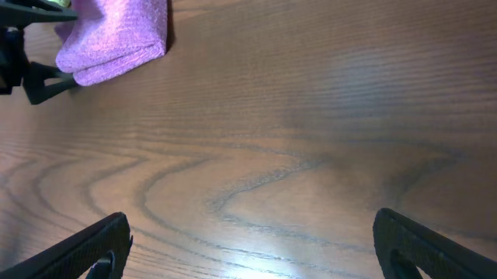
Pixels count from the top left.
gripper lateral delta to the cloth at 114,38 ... 0.158m left
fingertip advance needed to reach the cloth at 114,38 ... 0.246m
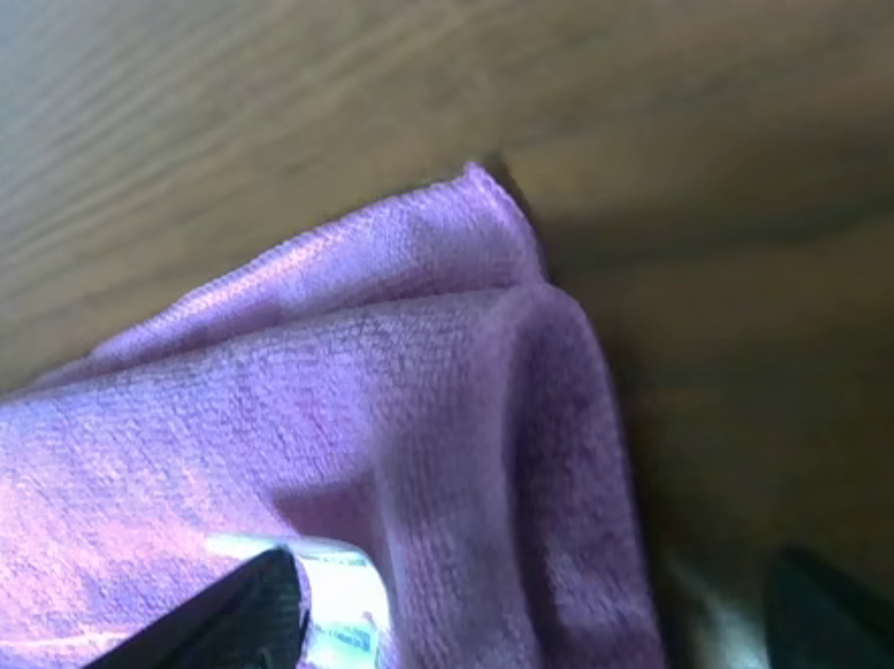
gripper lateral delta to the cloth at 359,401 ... 0.029m left
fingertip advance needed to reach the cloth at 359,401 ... 0.028m
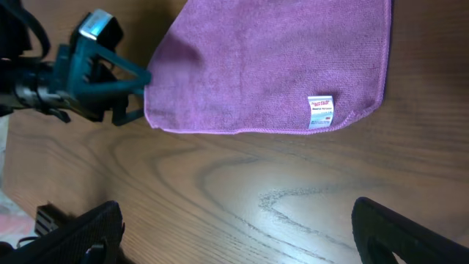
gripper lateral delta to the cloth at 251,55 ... 0.021m right
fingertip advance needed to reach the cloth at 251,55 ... 0.210m
